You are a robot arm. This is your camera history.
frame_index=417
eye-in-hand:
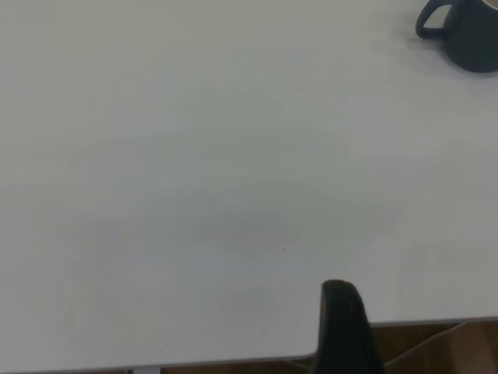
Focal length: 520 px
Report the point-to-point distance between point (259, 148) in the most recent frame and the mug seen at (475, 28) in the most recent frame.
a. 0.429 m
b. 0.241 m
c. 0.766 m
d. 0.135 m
b
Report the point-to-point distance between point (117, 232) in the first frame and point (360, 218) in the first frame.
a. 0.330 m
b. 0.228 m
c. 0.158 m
b
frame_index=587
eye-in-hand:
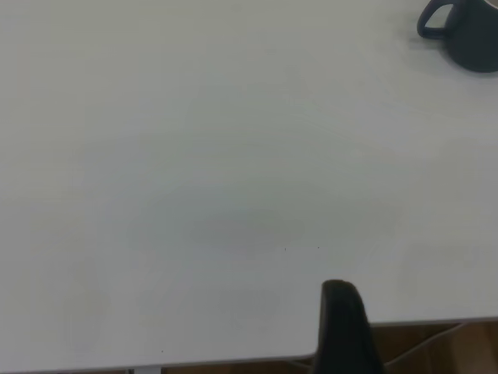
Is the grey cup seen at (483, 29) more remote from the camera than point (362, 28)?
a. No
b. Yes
a
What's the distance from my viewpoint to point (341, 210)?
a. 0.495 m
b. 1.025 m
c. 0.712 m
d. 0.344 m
a
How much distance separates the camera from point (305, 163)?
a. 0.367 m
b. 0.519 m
b
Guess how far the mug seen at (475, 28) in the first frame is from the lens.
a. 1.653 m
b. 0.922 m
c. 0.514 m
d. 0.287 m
c
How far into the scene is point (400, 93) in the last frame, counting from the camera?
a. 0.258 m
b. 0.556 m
b
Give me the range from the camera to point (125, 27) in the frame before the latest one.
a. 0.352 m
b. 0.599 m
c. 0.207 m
b
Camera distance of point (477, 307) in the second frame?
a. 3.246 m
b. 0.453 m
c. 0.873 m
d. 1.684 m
b
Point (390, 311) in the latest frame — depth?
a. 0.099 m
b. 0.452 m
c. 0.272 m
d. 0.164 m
b
